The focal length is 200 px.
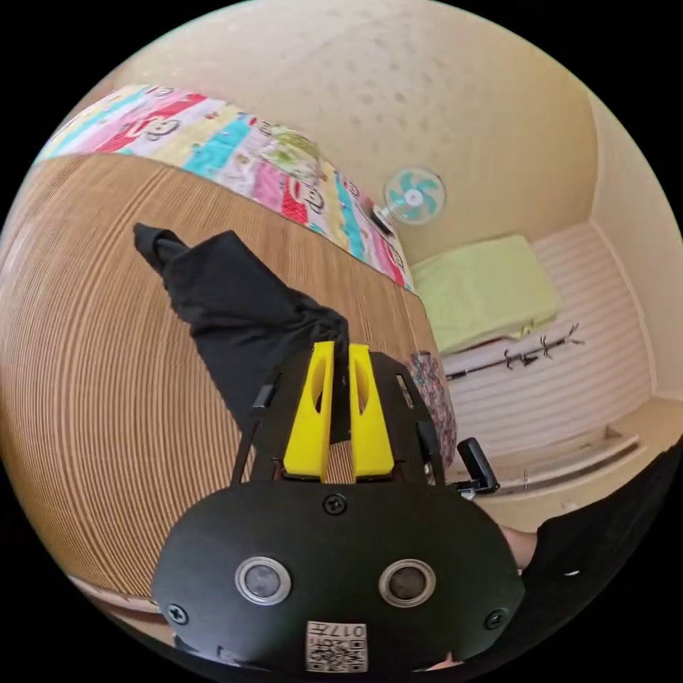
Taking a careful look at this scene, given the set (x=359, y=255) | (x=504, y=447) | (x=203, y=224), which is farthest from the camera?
(x=504, y=447)

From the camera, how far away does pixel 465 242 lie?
168.0 centimetres

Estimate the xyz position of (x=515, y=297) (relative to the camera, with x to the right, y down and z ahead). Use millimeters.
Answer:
(1622, -491, 1462)

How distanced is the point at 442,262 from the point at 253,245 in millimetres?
2041

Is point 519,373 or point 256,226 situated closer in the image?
point 256,226

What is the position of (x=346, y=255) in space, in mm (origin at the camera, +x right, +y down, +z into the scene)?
(5, -343, 695)

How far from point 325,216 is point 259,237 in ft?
1.280

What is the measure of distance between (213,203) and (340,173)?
3.487 feet

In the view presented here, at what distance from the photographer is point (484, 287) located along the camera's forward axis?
163.0 cm

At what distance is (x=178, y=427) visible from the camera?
8.56 inches

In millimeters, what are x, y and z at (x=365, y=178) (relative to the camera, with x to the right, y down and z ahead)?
(139, -1162, 1072)

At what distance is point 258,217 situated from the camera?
1.441 feet

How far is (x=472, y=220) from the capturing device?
1406mm

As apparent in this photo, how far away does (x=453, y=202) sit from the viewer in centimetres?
124.8

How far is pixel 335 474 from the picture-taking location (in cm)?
35.6

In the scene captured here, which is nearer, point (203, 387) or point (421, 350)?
point (203, 387)

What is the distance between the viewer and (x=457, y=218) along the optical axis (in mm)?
1400

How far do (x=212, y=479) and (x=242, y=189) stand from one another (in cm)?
68.8

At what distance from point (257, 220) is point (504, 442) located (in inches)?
101.09

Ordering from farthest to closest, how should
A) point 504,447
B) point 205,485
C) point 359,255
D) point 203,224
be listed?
point 504,447 > point 359,255 > point 203,224 > point 205,485

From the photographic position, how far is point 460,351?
1.956m

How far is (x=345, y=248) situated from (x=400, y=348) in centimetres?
44.3

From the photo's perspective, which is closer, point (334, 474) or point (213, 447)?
point (213, 447)
